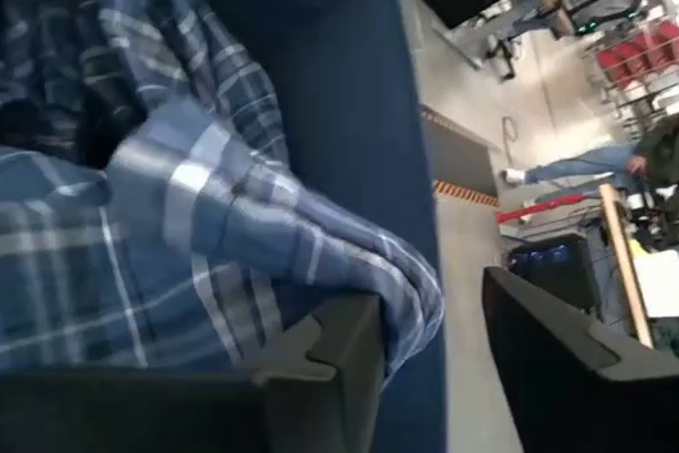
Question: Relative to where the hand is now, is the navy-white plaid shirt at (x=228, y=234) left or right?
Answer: left

